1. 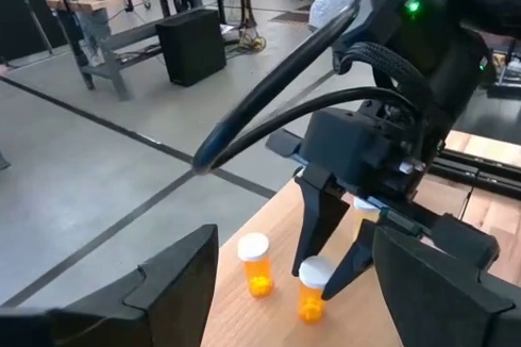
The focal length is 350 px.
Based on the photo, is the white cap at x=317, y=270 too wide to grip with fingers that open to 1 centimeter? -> yes
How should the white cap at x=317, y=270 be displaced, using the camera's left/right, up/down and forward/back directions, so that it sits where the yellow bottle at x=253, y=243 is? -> left 5.1 centimeters, then up 1.6 centimeters, then forward 2.5 centimeters
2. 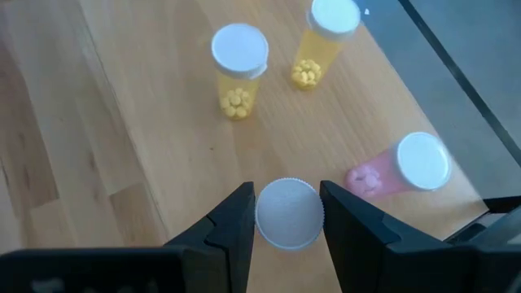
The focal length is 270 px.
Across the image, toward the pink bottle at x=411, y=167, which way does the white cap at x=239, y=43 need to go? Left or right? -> right
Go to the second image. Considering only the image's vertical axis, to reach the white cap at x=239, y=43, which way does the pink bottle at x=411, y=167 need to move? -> up
